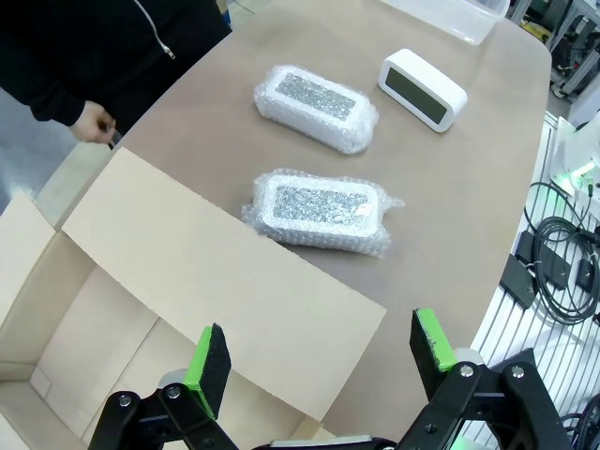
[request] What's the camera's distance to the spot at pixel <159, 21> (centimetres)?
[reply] about 50.4 cm
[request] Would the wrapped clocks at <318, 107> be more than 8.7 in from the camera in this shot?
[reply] yes
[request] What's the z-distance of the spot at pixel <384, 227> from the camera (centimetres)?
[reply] about 49.9 cm
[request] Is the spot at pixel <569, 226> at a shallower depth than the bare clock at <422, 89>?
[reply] no
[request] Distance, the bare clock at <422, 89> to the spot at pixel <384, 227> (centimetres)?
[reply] about 22.8 cm
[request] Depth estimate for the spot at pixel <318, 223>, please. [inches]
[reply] about 16.7 in
